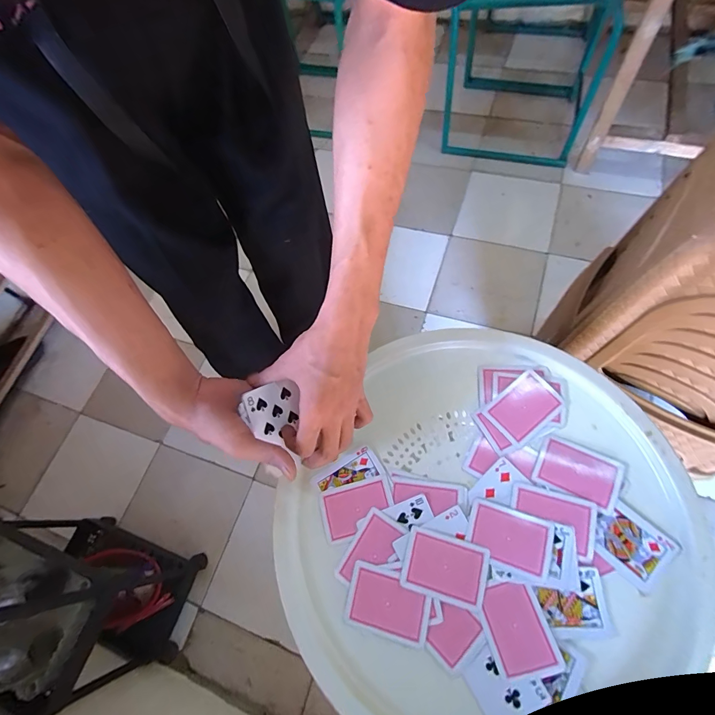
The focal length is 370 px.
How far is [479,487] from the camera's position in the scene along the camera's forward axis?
433mm

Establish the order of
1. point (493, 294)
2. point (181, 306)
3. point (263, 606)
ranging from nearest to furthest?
point (181, 306), point (263, 606), point (493, 294)

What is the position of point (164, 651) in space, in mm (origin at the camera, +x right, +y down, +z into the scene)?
(-427, 652, 825)

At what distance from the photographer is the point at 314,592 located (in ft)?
1.342

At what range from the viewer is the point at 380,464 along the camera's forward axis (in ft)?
1.500

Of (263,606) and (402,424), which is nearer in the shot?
(402,424)

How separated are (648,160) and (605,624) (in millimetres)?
1430

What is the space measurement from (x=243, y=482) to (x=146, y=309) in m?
0.716

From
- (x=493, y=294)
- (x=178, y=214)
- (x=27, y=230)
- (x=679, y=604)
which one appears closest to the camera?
(x=27, y=230)

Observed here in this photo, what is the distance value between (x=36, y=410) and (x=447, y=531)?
4.138 feet

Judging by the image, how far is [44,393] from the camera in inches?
44.68

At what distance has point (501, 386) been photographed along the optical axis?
0.479 metres

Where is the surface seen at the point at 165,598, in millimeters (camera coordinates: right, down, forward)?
(-410, 516, 797)

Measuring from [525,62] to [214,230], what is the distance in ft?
5.567

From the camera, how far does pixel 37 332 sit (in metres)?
1.195

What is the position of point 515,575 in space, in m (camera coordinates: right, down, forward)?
(0.166, 0.228, 0.390)

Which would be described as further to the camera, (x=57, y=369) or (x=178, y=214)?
(x=57, y=369)

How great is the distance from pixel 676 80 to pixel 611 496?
1437 millimetres

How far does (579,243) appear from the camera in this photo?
1.130 meters

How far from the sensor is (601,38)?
47.81 inches

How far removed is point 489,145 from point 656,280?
1155 millimetres

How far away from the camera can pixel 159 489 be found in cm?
96.4

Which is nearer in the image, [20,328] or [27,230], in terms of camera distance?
[27,230]
